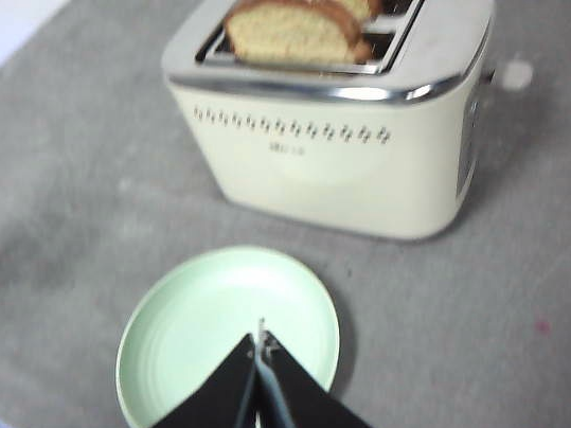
How far left or right, up or down, and forward or back must the fingertips move to reach the bread at <268, 31>? Round it. -> right: 1 centimetre; up: 10 centimetres; forward: 26 centimetres
To get my fingers lined up with the toaster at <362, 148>, which way and how far do I move sideways? Round it. -> right: 8 centimetres
Where's the plate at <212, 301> relative to the claw, left or right? -> left
